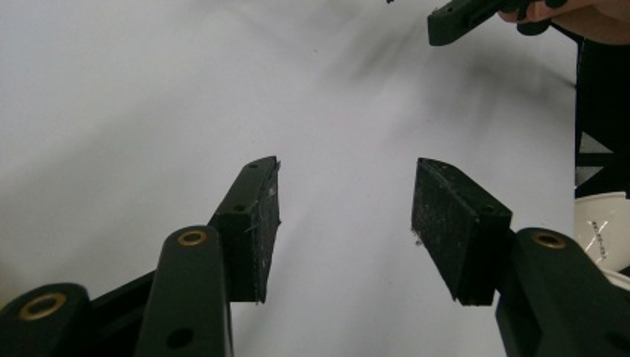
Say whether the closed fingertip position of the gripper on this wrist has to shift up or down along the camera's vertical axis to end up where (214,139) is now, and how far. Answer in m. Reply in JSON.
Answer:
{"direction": "up", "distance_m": 0.025}

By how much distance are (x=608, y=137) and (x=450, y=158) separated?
134.1cm

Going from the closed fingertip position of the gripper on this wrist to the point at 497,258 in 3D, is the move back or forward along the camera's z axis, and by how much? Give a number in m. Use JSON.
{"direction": "back", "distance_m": 0.038}

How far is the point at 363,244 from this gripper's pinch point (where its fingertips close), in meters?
0.080

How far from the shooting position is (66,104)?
16.8 cm

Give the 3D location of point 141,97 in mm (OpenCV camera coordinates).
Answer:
(-99, -47, 184)

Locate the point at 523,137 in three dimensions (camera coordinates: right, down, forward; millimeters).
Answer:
(177, -35, 271)

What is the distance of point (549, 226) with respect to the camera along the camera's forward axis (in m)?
0.231

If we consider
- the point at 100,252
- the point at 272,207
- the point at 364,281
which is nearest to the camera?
the point at 272,207

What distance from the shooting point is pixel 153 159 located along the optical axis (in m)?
0.168

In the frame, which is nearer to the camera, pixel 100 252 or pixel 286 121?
pixel 100 252

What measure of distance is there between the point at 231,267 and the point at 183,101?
143 millimetres

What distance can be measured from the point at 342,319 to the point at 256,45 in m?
0.188

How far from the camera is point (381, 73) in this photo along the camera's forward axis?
10.08 inches

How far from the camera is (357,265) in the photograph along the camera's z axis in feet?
0.573

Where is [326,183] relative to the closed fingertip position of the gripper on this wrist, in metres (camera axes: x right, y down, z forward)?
(-0.003, 0.001, 0.081)

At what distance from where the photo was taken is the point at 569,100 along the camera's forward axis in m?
0.320

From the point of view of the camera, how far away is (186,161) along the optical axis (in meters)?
0.174

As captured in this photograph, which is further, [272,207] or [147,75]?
[147,75]

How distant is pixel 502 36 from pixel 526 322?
36.7cm

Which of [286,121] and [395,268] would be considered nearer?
[395,268]

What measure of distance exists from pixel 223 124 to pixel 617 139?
1.469 metres

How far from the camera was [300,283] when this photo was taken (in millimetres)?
161

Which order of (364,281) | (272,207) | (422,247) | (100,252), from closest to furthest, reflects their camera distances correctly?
(272,207) < (100,252) < (364,281) < (422,247)

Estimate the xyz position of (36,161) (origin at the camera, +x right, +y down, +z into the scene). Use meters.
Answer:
(-0.132, -0.008, 0.151)

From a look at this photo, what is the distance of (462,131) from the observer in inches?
9.92

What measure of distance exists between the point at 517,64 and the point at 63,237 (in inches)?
15.37
